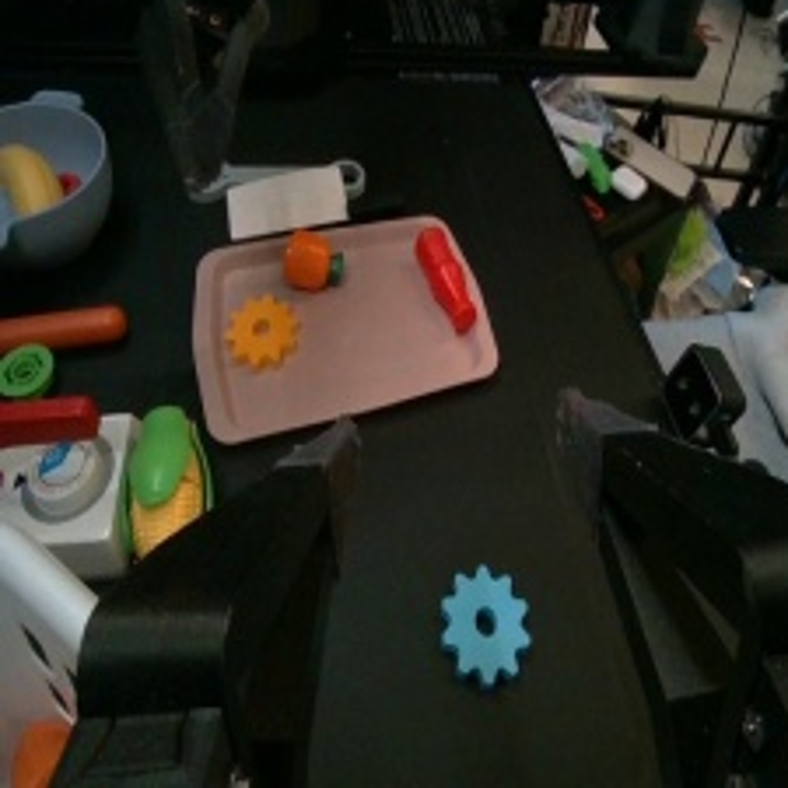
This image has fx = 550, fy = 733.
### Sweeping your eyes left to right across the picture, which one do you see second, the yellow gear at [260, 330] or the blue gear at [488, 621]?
The blue gear.

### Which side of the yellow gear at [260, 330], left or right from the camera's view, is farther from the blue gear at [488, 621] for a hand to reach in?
Left.

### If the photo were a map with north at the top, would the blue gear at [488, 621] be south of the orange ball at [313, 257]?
Yes.

